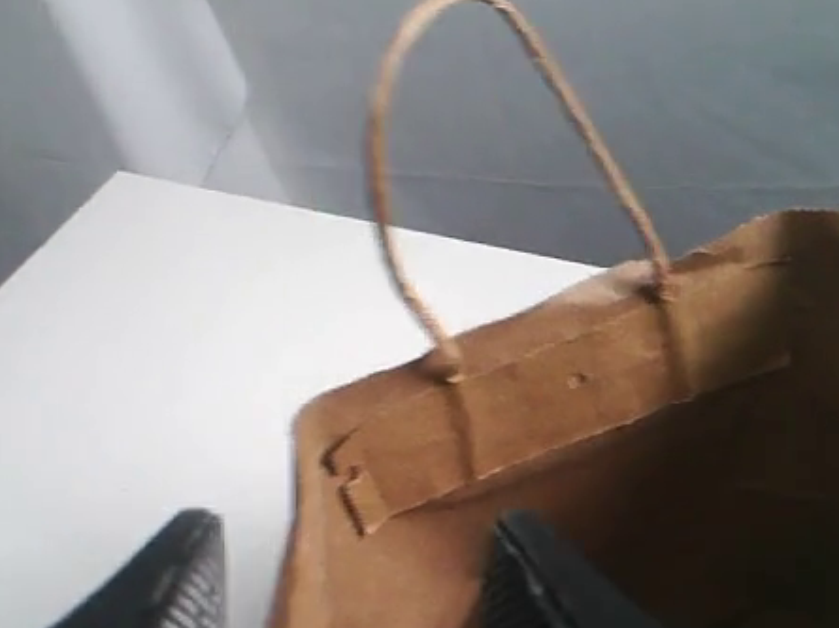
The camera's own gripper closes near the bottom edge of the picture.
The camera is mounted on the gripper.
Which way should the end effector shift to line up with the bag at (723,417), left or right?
right
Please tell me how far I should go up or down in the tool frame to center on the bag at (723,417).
down by 5.5 cm
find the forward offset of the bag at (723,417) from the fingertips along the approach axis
approx. 19.2 cm
